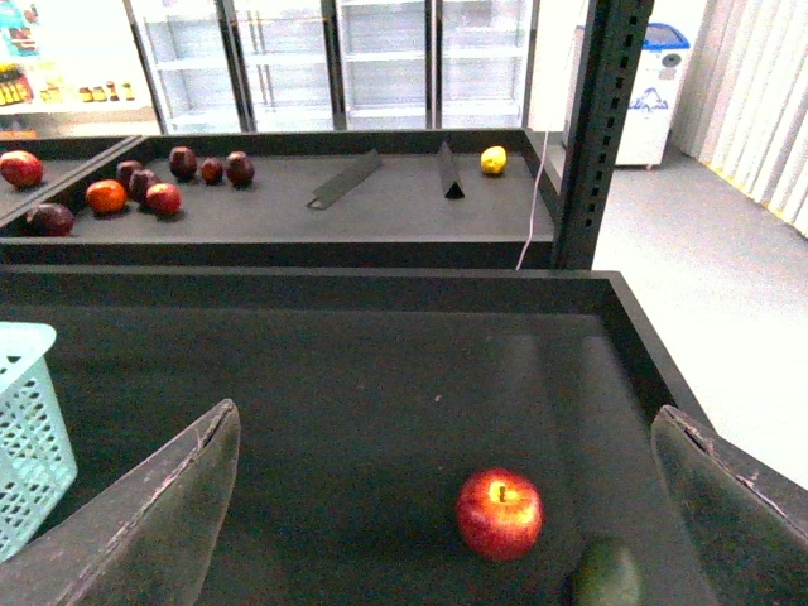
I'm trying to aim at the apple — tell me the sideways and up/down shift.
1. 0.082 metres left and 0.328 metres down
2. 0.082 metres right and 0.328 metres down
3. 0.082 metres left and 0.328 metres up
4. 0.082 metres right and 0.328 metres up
2. 0.082 metres right and 0.328 metres down

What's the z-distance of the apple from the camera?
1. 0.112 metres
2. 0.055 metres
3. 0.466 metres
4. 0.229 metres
3. 0.466 metres

